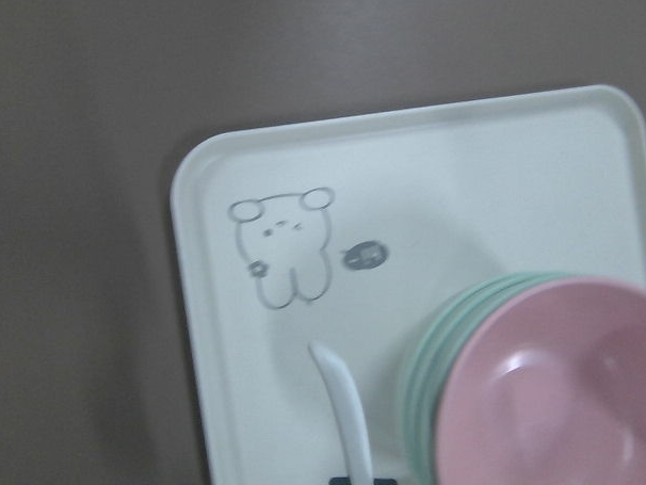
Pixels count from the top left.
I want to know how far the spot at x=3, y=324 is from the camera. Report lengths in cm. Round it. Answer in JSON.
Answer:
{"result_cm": 25}
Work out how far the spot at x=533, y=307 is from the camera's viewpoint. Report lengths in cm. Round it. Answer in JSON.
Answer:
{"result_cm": 22}
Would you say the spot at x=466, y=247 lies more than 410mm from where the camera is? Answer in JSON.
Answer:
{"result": false}
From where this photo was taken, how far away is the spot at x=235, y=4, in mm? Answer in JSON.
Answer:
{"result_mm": 287}
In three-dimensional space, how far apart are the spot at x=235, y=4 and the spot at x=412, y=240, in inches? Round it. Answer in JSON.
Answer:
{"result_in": 7}
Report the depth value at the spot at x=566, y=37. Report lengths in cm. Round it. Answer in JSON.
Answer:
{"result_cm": 34}
